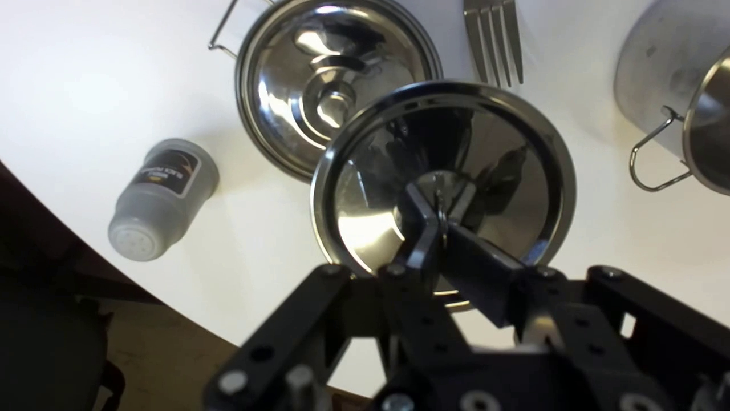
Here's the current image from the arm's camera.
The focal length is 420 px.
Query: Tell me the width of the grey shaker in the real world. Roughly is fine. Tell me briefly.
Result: About 4cm.
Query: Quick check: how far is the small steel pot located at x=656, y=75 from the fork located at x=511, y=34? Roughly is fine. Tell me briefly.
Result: Straight line: 7cm.
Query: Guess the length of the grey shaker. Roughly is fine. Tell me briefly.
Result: Roughly 8cm.
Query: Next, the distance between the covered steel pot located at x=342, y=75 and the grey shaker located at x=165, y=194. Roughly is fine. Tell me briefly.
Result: About 12cm apart.
